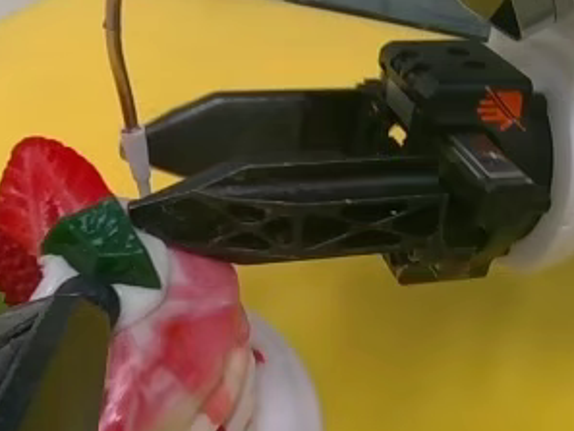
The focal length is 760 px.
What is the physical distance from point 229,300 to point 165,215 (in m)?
0.026

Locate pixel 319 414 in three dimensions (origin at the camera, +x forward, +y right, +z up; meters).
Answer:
(0.215, 0.009, -0.057)

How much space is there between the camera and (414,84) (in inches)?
7.28

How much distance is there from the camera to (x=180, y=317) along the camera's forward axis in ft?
0.550

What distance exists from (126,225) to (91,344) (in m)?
0.072

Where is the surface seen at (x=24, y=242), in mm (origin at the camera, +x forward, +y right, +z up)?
(176, -60, -6)

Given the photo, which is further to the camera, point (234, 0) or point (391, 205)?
point (234, 0)

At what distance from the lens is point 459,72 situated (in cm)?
18.7

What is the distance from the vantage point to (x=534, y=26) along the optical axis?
0.552 feet

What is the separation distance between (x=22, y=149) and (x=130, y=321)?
0.057 m

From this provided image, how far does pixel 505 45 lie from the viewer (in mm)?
198

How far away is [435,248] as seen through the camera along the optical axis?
7.52 inches

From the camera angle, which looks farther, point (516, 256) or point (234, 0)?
point (234, 0)

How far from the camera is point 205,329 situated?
172 millimetres

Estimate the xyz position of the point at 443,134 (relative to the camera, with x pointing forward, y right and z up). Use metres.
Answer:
(0.181, 0.037, 0.019)

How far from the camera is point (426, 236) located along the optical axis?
18.7 cm

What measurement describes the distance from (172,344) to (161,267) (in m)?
0.017

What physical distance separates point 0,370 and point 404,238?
0.127 m

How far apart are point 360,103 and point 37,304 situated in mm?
139

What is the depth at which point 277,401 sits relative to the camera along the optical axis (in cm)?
21.5
